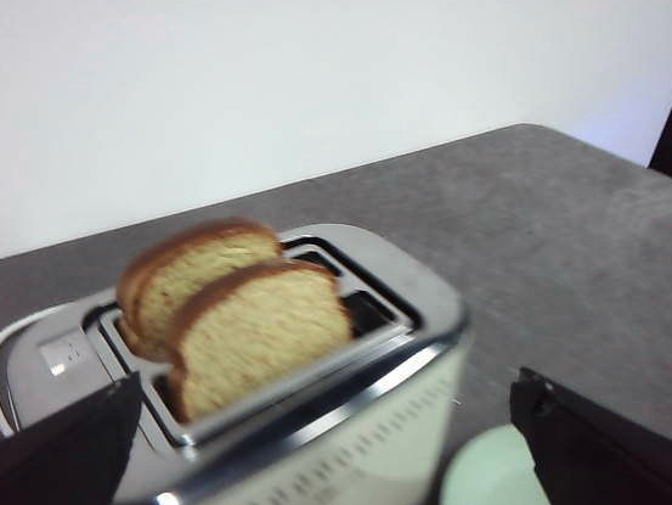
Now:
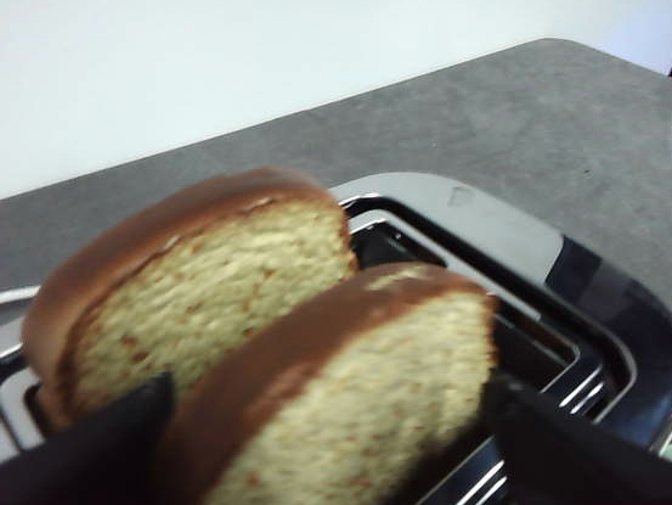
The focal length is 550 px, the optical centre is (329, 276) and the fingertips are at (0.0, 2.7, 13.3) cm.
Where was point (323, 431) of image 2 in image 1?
[241, 323]
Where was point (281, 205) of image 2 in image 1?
[242, 233]
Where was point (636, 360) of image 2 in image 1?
[430, 322]
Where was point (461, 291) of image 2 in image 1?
[313, 270]
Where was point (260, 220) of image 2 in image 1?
[231, 240]
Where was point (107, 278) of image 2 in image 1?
[156, 260]
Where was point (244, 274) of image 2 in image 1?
[222, 267]
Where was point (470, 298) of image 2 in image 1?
[321, 275]
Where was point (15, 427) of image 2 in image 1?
[109, 334]
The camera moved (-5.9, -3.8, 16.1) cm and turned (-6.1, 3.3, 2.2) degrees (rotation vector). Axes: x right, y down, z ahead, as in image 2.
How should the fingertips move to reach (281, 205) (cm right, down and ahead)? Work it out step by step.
Match in image 1: (242, 233)
Lens distortion: small
Without the rotation = (242, 233) rotated by (6.1, -3.3, -2.2) degrees = (205, 177)
Parallax in x = 205 - 281 = -76 px
Pixels from centre = 205 - 329 = -124 px
Depth = (focal length · move right - pixels from centre · move ahead) / parallax = (550 · (-5.9) - (-124) · 16.1) / (-76) = (-3245 - (-1996.4)) / (-76) = -1248.6 / (-76) = 16.4 cm
Right of the camera = (x - centre x) · depth / focal length = (281 - 329) · 16.4 / 550 = -1.4 cm
Down from the camera = (y - centre y) · depth / focal length = (205 - 276) · 16.4 / 550 = -2.1 cm
Offset = (right, down, depth) - fingertips = (-1.4, -2.1, 16.4) - (0.0, 2.7, 13.3) = (-1.4, -4.8, 3.1) cm
Between the fingers? no
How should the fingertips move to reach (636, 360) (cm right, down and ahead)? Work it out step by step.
Match in image 1: (430, 322)
Lens distortion: small
Without the rotation = (430, 322) rotated by (6.1, -3.3, -2.2) degrees = (398, 260)
Parallax in x = 398 - 636 = -238 px
Pixels from centre = 398 - 329 = 69 px
Depth = (focal length · move right - pixels from centre · move ahead) / parallax = (550 · (-5.9) - 69 · 16.1) / (-238) = (-3245 - 1110.9) / (-238) = -4355.9 / (-238) = 18.3 cm
Right of the camera = (x - centre x) · depth / focal length = (636 - 329) · 18.3 / 550 = 10.2 cm
Down from the camera = (y - centre y) · depth / focal length = (360 - 276) · 18.3 / 550 = 2.8 cm
Offset = (right, down, depth) - fingertips = (10.2, 2.8, 18.3) - (0.0, 2.7, 13.3) = (10.2, 0.1, 5.0) cm
Between the fingers? no
